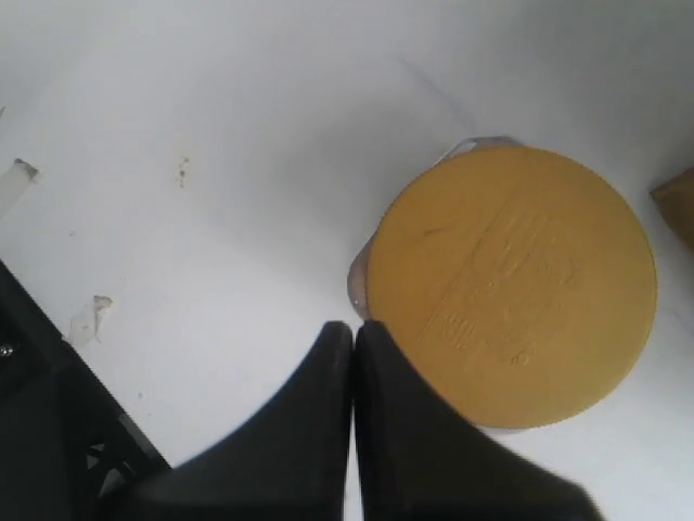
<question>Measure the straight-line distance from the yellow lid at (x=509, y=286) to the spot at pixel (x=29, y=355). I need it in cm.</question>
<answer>Around 34 cm</answer>
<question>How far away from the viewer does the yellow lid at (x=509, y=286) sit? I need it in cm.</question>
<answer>Around 18 cm</answer>
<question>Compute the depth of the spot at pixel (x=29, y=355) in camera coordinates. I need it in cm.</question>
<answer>Around 37 cm</answer>
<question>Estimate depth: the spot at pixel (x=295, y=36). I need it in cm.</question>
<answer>Around 36 cm</answer>
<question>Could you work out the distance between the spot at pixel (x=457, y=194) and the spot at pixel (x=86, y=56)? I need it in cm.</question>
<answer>Around 32 cm</answer>
